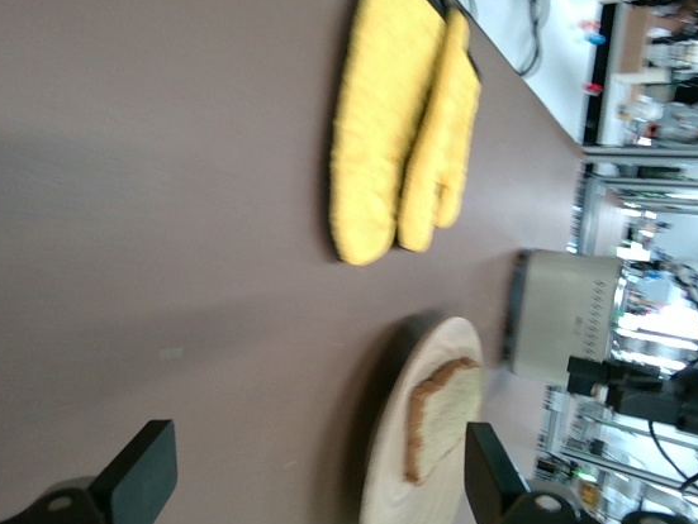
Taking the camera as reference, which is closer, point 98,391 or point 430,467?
point 98,391

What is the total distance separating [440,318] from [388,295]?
0.158 meters

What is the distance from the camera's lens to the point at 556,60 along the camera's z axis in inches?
39.62

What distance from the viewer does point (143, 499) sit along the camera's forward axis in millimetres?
128

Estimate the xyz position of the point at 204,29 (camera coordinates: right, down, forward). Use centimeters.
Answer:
(-7.4, -11.9, 25.0)

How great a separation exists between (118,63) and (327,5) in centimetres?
17.0

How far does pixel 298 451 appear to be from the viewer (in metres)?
0.377

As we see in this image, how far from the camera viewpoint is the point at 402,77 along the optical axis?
1.305ft

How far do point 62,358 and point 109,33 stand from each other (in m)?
0.141

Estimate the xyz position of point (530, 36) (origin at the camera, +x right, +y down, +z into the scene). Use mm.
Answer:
(297, -371, 800)

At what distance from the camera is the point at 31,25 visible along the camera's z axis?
0.184 metres

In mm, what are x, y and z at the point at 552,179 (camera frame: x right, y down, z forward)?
(473, -192, 1133)

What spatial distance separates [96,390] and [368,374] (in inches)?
10.73

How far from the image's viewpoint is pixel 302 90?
12.69 inches

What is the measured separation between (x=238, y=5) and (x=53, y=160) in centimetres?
13.5

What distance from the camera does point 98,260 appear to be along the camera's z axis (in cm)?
21.9

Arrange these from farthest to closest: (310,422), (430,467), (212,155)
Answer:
1. (430,467)
2. (310,422)
3. (212,155)

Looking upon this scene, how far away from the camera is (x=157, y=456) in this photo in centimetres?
13.7

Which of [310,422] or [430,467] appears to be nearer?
[310,422]

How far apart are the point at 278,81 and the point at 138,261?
0.141 metres

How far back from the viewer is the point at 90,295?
0.218 meters

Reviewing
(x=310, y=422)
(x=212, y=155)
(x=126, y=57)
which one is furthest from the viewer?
(x=310, y=422)

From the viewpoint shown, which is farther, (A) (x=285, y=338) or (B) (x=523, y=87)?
(B) (x=523, y=87)
